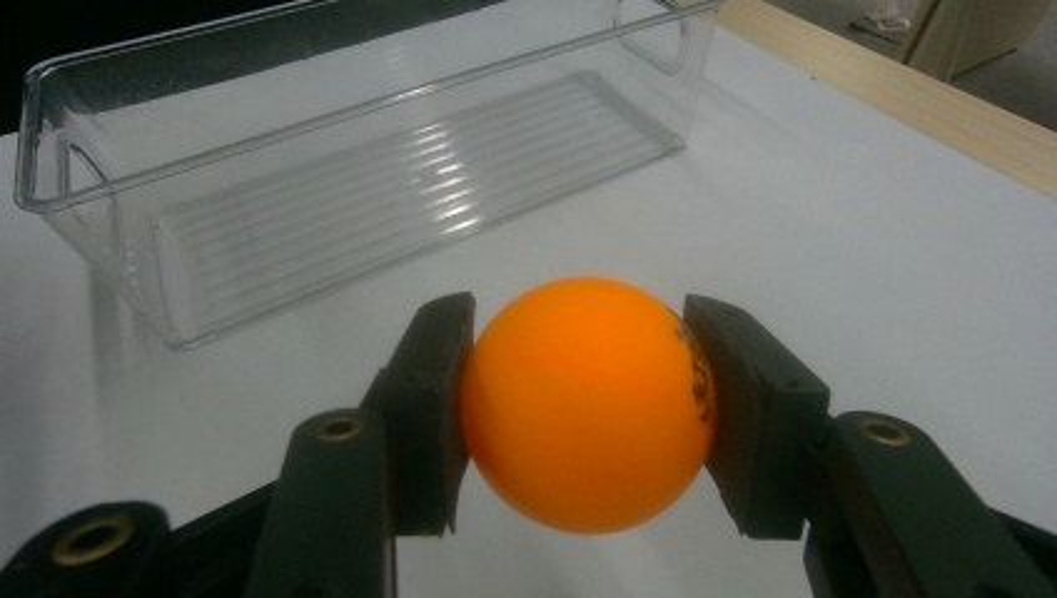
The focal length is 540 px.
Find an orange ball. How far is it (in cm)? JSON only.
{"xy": [589, 409], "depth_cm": 6.4}
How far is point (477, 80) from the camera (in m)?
0.193
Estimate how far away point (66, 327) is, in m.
0.215
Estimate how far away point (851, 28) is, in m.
1.769
